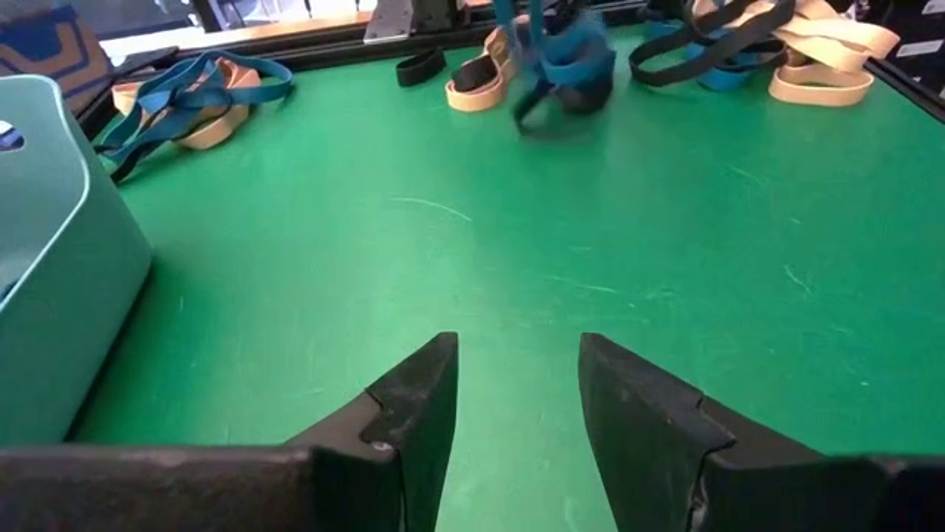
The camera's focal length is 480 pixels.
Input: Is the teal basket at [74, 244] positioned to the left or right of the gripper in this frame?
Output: left
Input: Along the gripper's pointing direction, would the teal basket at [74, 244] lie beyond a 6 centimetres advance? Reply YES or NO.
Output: YES
